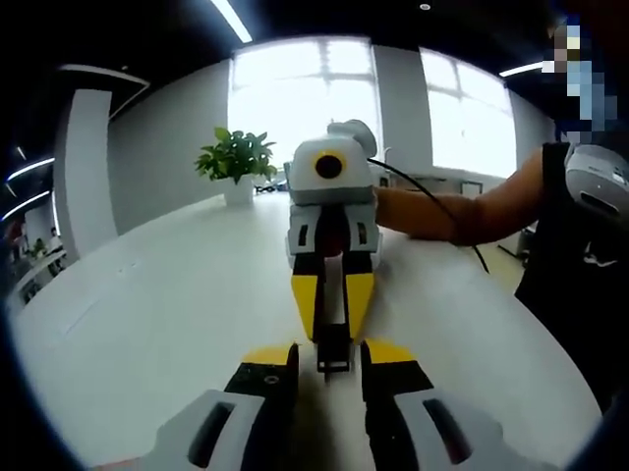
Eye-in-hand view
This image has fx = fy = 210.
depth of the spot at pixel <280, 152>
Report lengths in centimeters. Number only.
214.3
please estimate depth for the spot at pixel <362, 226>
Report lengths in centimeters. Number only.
17.8
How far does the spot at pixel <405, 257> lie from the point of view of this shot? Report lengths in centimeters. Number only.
27.1
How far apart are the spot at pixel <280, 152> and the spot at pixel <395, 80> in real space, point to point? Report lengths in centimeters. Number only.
162.5
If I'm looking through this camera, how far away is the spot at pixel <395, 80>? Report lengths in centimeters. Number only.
173.1
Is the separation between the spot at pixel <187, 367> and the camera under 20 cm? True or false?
True.
